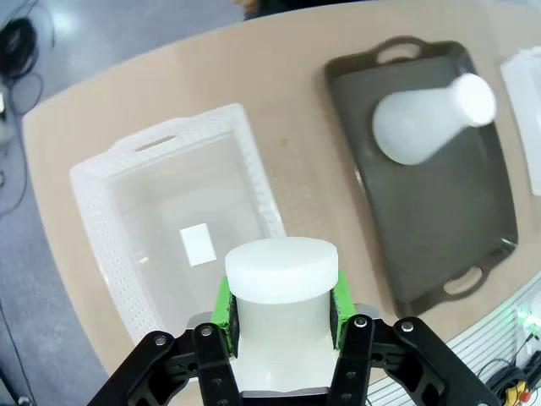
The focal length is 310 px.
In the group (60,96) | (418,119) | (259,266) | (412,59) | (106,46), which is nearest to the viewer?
(259,266)

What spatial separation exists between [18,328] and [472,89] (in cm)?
182.8

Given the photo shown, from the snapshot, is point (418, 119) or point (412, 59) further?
point (412, 59)

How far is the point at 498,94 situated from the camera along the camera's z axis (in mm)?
432

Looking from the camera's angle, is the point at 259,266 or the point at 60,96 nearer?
the point at 259,266

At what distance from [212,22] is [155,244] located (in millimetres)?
1066

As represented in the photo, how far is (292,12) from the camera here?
1.258ft

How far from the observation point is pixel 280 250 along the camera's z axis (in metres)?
0.140

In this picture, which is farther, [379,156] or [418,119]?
[379,156]

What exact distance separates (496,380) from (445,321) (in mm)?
528

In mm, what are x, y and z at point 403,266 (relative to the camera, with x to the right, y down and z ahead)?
(196, 88, 415)

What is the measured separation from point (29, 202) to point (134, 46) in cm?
80.5

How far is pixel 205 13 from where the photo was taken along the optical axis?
1072 mm

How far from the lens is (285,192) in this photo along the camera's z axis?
39.1 centimetres

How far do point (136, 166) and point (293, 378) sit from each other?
32.4 cm

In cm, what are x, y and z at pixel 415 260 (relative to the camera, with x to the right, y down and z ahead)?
(21.6, 8.0, 41.7)

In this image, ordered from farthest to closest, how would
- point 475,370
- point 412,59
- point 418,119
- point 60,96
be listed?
point 475,370, point 412,59, point 60,96, point 418,119

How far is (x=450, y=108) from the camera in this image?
0.251m

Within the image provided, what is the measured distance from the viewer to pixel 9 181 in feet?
3.377

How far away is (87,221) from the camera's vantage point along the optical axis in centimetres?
29.5

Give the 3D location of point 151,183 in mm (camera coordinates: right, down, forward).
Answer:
(-150, -29, 370)

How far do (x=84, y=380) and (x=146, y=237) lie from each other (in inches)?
51.98

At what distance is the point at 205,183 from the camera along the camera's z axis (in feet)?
1.242
